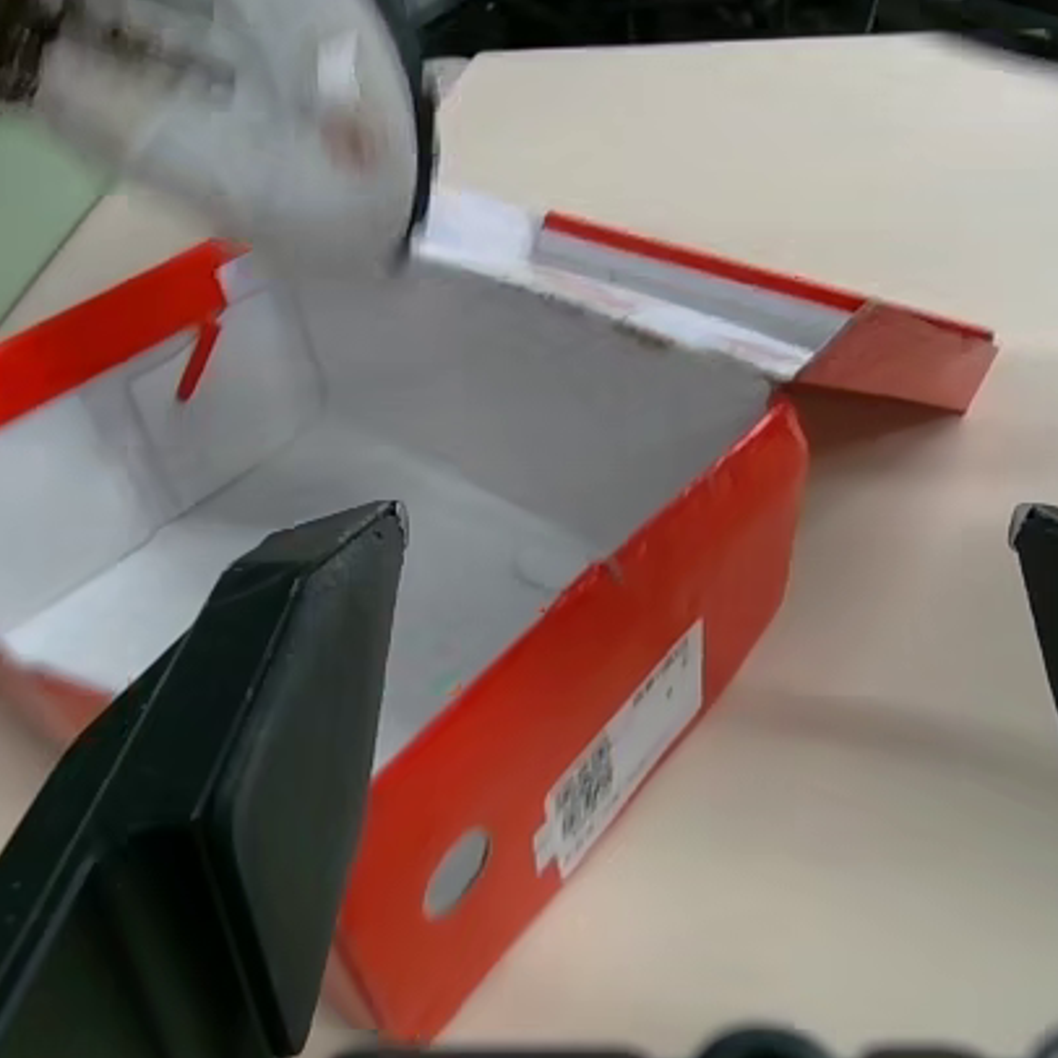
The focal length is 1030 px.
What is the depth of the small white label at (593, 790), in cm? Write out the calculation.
Physical size ~ 6.5 cm
Endpoints: (534, 866), (703, 650)
Apparent size = sqrt((703 - 534)**2 + (866 - 650)**2) = 274 px
Distance = focal length * physical size / apparent size = 1030 * 6.5 / 274 = 24.4 cm
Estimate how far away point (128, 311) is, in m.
0.311
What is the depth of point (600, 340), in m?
0.269
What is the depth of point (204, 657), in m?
0.069
